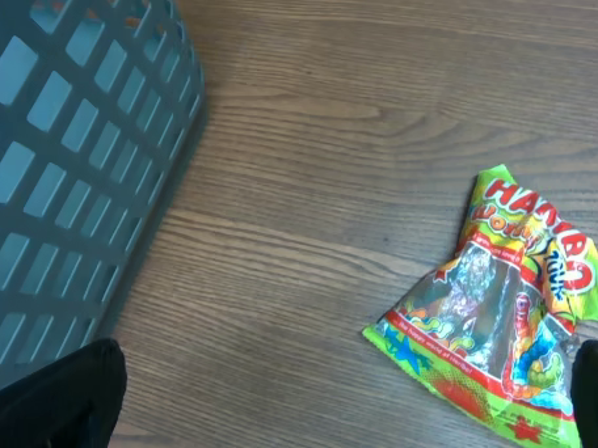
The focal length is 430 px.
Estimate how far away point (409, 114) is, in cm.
35.8
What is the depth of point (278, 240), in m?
0.34
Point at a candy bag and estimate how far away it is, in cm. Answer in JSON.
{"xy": [476, 332], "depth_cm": 26.5}
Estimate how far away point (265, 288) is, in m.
0.32
